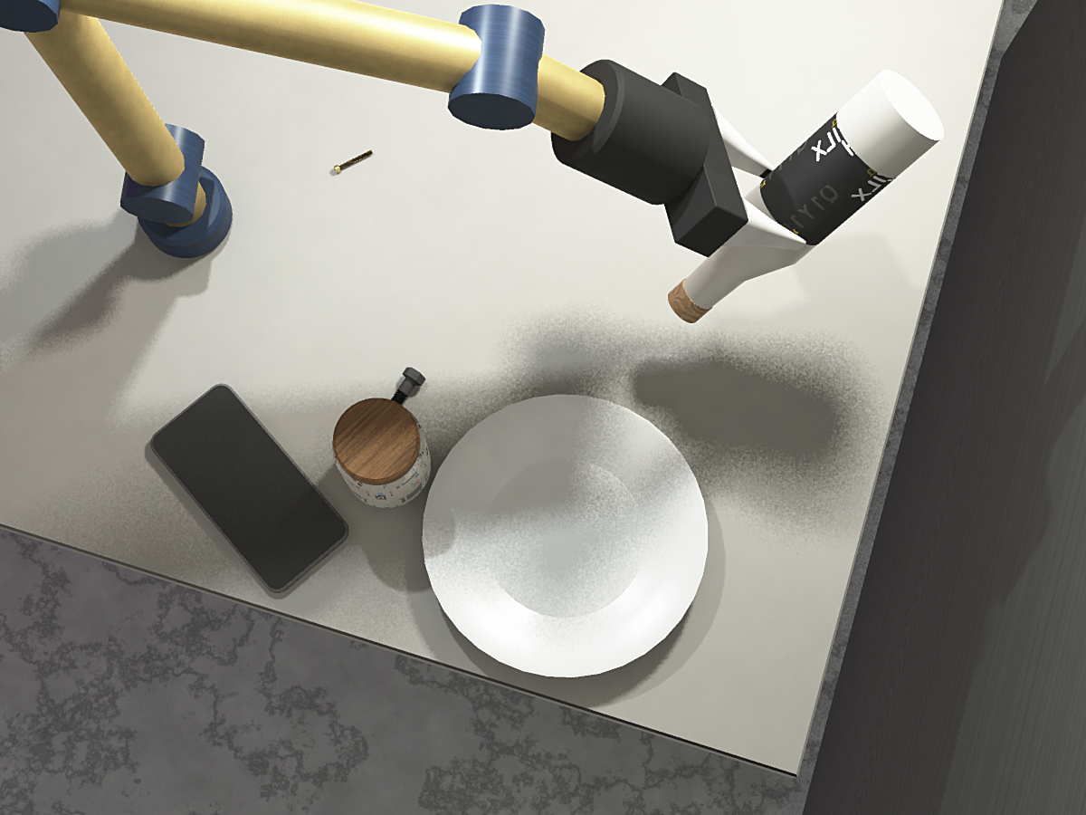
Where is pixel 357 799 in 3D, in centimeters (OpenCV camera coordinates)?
(-23.0, 48.6, 200.6)

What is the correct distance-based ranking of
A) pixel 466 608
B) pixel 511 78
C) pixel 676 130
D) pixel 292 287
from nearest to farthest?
pixel 511 78 < pixel 676 130 < pixel 466 608 < pixel 292 287

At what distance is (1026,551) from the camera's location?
129.8 centimetres

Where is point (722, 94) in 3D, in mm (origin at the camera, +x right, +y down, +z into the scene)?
(146, -255, 1317)

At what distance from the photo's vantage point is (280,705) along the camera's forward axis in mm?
2033

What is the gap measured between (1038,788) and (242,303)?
687mm

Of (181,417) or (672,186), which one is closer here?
(672,186)

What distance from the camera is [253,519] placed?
1224 mm

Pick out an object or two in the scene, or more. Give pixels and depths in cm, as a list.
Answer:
- phone (250, 488): 123.0 cm
- jar (381, 453): 114.8 cm

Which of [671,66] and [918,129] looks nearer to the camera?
[918,129]

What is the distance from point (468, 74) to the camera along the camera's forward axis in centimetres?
96.7

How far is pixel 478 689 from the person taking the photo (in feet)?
6.690

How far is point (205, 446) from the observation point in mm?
1237

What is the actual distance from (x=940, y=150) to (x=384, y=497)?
0.530 m

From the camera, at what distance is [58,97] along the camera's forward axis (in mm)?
1315

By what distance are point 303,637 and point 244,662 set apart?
80mm

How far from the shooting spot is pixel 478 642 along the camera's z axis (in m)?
1.187

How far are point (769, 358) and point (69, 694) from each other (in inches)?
45.80
